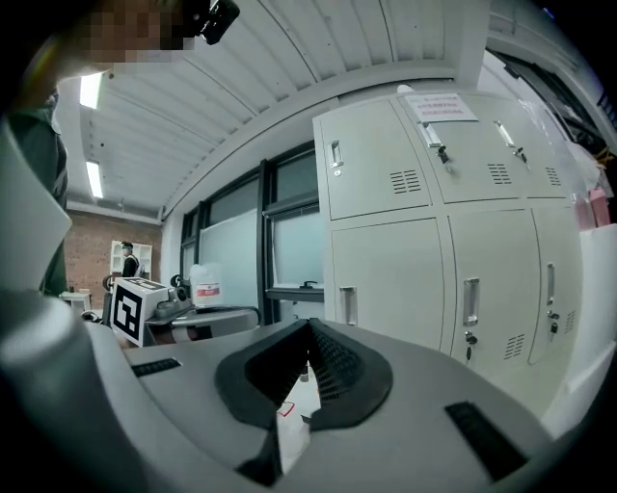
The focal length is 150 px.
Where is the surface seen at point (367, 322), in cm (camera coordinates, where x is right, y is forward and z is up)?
(13.9, 31.2, -18.2)

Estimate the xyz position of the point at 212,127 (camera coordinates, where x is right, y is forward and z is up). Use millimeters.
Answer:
(-1121, 1215, 1374)

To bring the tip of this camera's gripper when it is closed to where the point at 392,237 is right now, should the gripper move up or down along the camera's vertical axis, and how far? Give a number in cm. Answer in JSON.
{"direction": "up", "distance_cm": 7.4}

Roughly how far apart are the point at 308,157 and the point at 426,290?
5.326 feet

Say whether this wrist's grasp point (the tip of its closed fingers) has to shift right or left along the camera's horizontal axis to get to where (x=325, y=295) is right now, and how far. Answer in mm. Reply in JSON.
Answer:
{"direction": "right", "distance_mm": 48}

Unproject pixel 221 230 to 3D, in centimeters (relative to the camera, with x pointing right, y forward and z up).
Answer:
(-128.3, 192.2, 22.7)

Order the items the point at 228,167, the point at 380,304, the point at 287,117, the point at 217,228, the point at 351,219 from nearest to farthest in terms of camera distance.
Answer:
the point at 380,304 < the point at 351,219 < the point at 287,117 < the point at 228,167 < the point at 217,228

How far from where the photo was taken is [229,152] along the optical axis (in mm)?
1428

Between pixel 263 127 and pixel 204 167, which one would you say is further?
pixel 204 167

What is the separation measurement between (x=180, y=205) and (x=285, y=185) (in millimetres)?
2460

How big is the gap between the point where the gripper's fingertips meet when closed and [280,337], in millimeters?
27

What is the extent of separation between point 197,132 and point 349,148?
197.4 cm

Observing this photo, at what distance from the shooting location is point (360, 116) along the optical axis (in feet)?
1.228

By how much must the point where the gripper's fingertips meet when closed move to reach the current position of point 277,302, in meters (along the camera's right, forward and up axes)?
(-0.323, 1.301, -0.525)

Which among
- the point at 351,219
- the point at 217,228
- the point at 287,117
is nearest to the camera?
the point at 351,219

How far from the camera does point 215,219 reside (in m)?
2.172

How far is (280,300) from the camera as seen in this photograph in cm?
139.5

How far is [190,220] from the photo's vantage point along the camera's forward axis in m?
2.704

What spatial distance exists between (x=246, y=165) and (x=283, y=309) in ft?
5.791

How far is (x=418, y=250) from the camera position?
0.281m

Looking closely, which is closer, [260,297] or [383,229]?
[383,229]

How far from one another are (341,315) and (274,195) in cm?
151.8

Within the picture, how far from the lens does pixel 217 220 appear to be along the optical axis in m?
2.123

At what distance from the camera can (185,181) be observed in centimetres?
197.9

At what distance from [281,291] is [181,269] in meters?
2.719

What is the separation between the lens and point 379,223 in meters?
0.329
